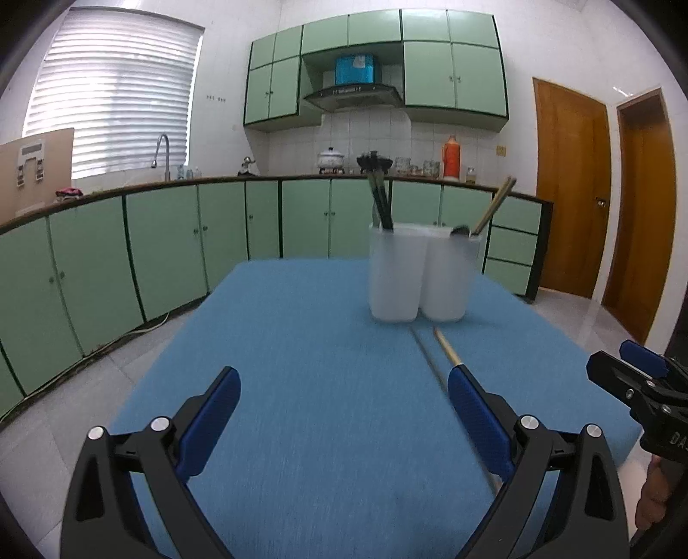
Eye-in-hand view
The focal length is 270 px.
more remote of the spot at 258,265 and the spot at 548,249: The spot at 548,249.
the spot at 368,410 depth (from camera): 20.7 cm.
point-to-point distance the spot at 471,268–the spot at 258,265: 43.0 cm.
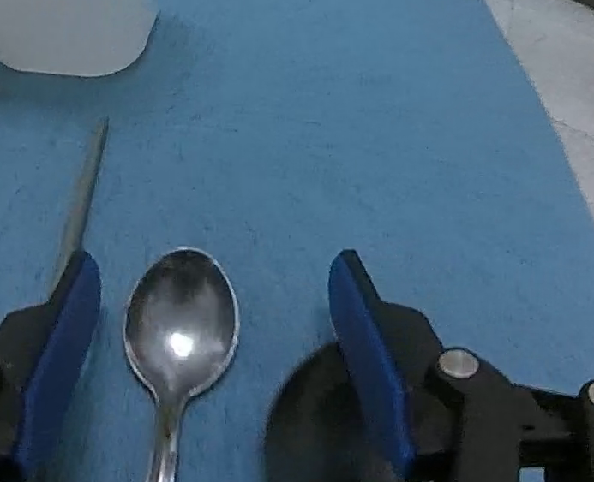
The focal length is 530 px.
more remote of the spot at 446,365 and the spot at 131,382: The spot at 131,382.
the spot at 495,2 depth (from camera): 128.6 cm.
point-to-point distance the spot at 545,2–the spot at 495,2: 20.9 cm.
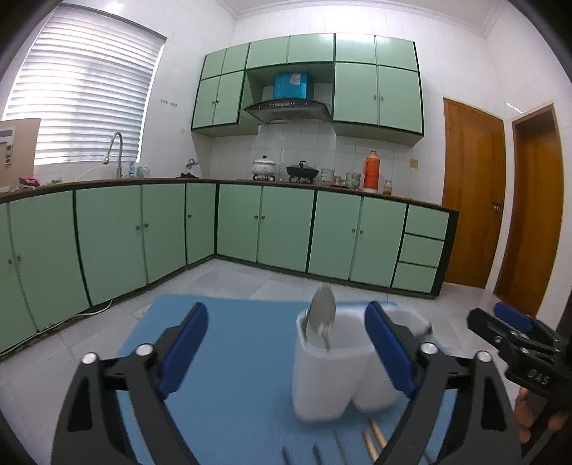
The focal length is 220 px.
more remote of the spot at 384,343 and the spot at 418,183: The spot at 418,183.
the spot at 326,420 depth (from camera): 19.4 cm.
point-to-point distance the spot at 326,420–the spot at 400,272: 165.0 cm.
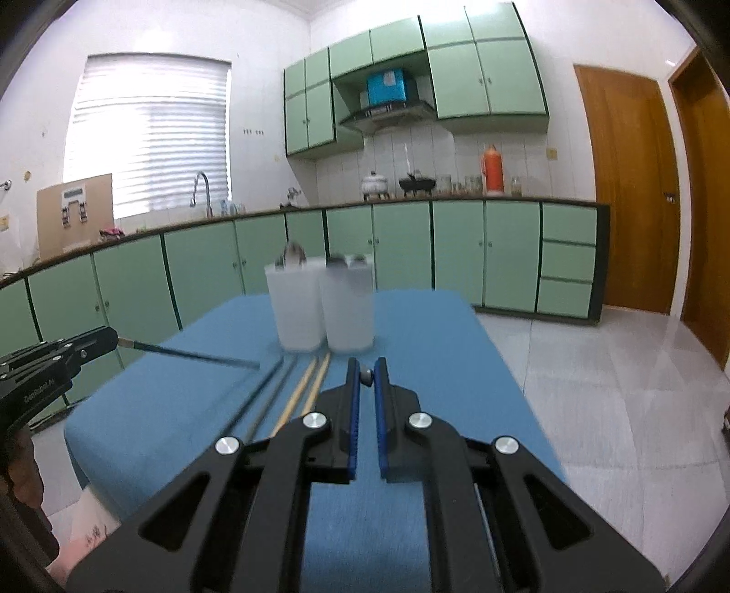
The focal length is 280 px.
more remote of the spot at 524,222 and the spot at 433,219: The spot at 433,219.
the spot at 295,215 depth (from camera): 202.7 cm.
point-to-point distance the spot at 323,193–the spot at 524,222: 212.6 cm.
